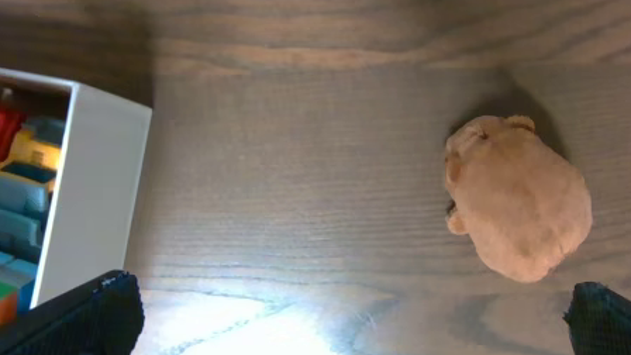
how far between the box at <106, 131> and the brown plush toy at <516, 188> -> approximately 26.8 cm
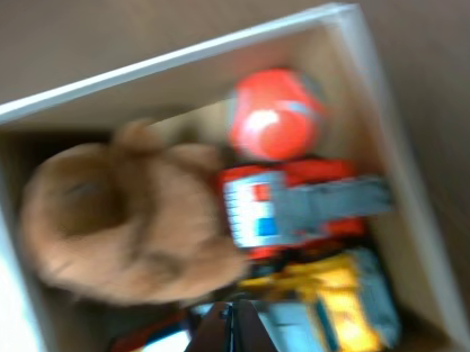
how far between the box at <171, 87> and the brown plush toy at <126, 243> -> approximately 8.9 cm
